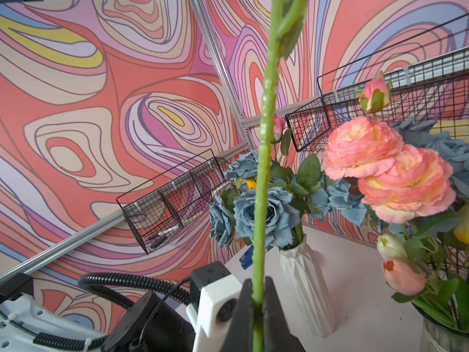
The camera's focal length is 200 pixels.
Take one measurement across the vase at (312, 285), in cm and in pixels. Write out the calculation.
Real span: about 7.3 cm
Endpoints: (294, 293), (324, 281)
Span in the image = sqrt((324 - 294)^2 + (293 - 281)^2) = 32 px
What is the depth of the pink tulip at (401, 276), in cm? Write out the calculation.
Real span: about 3.0 cm
Endpoints: (392, 288), (411, 266)
Span in the image = sqrt((411 - 392)^2 + (288 - 266)^2) = 29 px
Distance from the camera = focal length * real span / span in the image = 200 * 3.0 / 29 = 20.7 cm
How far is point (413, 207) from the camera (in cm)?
17.5
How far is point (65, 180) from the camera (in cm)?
56.0
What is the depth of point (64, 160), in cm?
55.8
